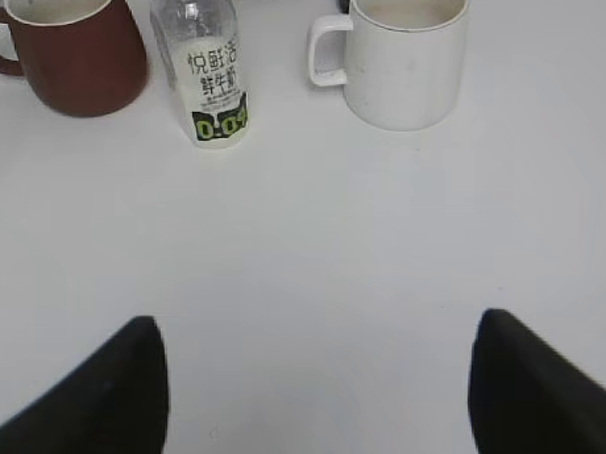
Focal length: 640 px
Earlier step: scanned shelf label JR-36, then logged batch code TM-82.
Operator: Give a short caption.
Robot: Drinkware on a pale tabletop
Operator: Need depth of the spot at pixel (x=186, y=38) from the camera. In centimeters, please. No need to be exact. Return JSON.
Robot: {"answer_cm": 40}
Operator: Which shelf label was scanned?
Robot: The scanned shelf label was JR-36.
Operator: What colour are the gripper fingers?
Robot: The gripper fingers are black.
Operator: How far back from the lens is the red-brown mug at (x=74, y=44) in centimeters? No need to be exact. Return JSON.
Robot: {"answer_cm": 45}
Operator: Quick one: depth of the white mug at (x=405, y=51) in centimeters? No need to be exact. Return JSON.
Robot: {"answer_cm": 43}
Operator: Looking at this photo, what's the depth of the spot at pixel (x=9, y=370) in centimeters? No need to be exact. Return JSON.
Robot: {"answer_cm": 38}
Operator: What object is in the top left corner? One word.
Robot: Mug
